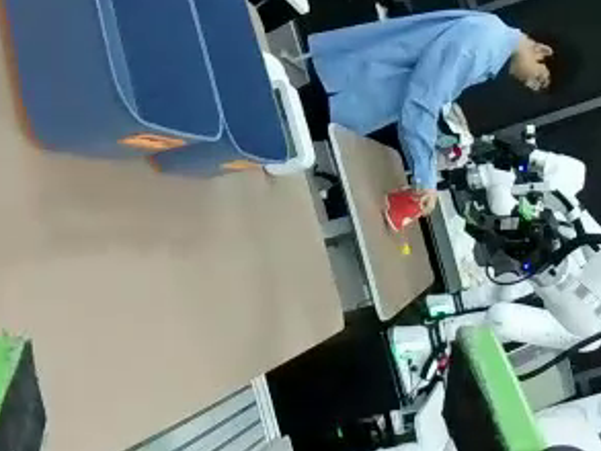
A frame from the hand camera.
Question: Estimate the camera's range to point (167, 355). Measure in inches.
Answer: I'd say 26.3 in.

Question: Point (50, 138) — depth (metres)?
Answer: It's roughly 0.552 m from the lens.

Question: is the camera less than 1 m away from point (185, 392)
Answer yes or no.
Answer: yes

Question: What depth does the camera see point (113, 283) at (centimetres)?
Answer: About 61.5 cm.

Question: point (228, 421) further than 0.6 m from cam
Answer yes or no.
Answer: yes

